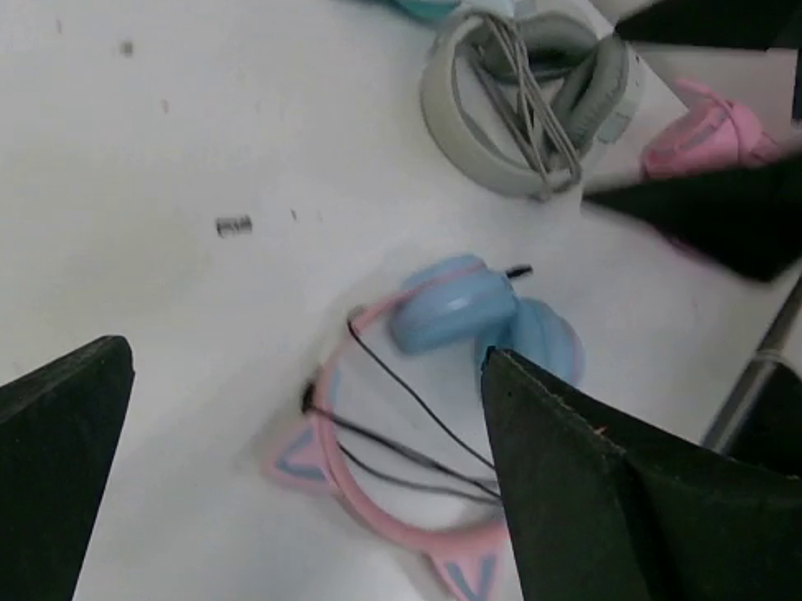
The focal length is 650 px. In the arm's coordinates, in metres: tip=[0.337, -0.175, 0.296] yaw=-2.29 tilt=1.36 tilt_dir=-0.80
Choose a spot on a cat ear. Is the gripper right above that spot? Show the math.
Cat ear: at (298, 461)
Where the gripper would land: (161, 507)
Gap right in the image ≈ 0.078 m
Gap up in the image ≈ 0.029 m
Image right, in the arm's axes = (cos(yaw), sin(yaw)) = (cos(-2.29), sin(-2.29)) = (-0.659, -0.752)
Image up, in the arm's axes = (-sin(yaw), cos(yaw)) = (0.752, -0.659)
Move = gap right × image right + gap up × image up = 0.078 × (-0.659, -0.752) + 0.029 × (0.752, -0.659) = (-0.030, -0.078) m
New position = tip + move = (0.337, -0.175) + (-0.030, -0.078) = (0.307, -0.253) m
Distance to move = √((-0.030)² + (-0.078)²) = 0.084 m
Lined up (within 0.02 m)? 0.084 ≥ 0.02, so no
